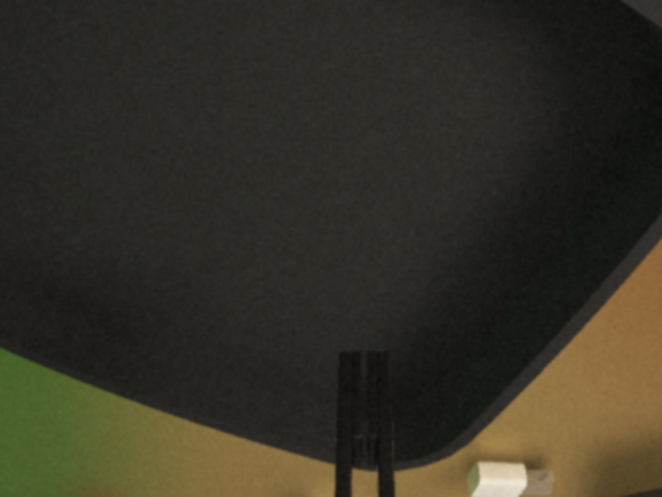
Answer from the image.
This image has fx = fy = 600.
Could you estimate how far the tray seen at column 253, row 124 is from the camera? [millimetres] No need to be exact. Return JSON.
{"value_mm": 159}
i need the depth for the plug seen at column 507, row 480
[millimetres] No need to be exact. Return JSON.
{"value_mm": 246}
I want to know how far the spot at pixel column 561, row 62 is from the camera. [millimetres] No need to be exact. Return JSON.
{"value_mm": 141}
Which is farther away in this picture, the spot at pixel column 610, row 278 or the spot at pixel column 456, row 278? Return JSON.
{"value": "spot at pixel column 456, row 278"}
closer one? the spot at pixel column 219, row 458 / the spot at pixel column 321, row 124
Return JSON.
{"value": "spot at pixel column 321, row 124"}
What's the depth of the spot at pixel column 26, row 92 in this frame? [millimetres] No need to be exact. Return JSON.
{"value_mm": 156}
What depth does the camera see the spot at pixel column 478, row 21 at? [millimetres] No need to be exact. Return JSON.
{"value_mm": 137}
